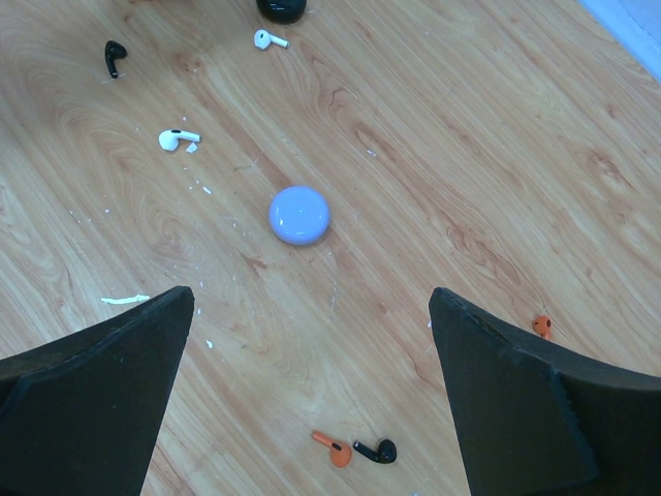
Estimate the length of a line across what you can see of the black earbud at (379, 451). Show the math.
True size ≈ 3.0 cm
Edge pixels: (356, 451), (396, 451)
Size in the image = 396 - 356 = 40 px
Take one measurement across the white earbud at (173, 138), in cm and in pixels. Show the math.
True size ≈ 2.6 cm
Edge pixels: (160, 143), (191, 133)
Size in the image = sqrt((191 - 160)^2 + (143 - 133)^2) = 33 px
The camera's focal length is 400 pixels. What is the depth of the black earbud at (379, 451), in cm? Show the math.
Distance = focal length * true size / size in the image = 400 * 3.0 / 40 = 30.0 cm
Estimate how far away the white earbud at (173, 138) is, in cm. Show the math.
Distance = focal length * true size / size in the image = 400 * 2.6 / 33 = 31.5 cm
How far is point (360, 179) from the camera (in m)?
0.365
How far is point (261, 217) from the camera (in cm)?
33.8
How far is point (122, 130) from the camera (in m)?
0.337
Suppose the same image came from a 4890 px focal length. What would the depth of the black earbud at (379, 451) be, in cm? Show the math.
Distance = focal length * true size / size in the image = 4890 * 3.0 / 40 = 366.8 cm
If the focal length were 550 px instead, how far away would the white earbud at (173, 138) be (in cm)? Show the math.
Distance = focal length * true size / size in the image = 550 * 2.6 / 33 = 43.3 cm
